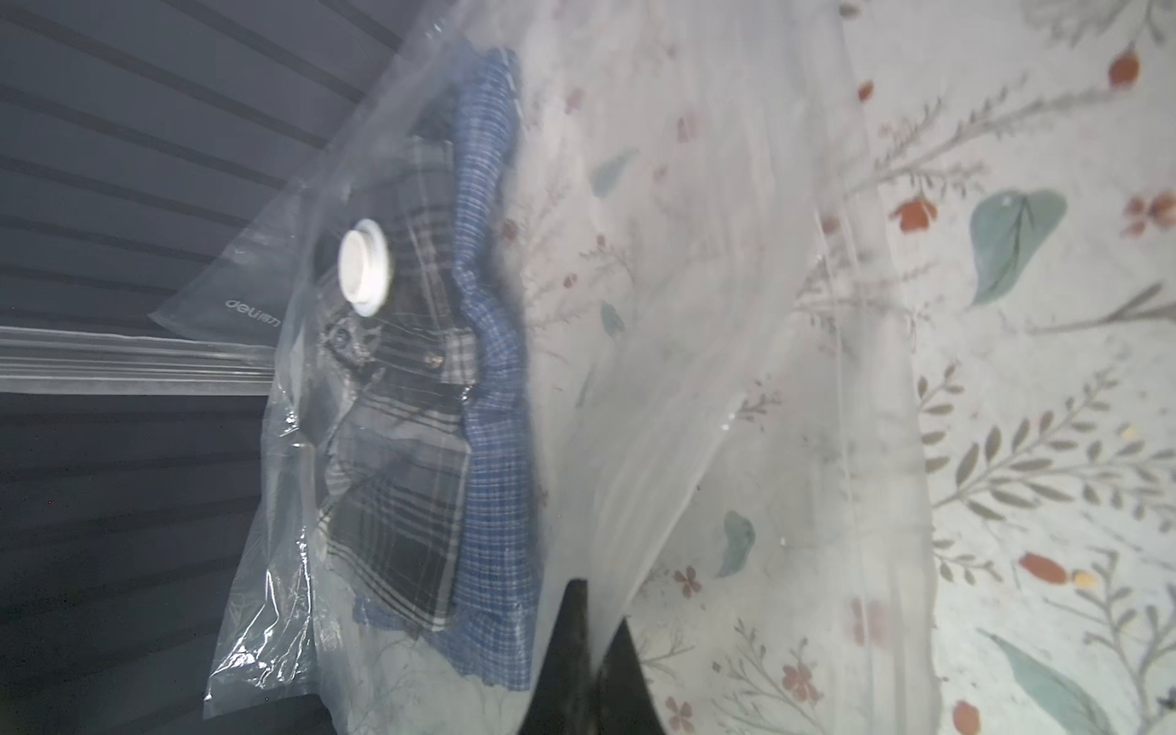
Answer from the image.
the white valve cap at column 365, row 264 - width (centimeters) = 3.4
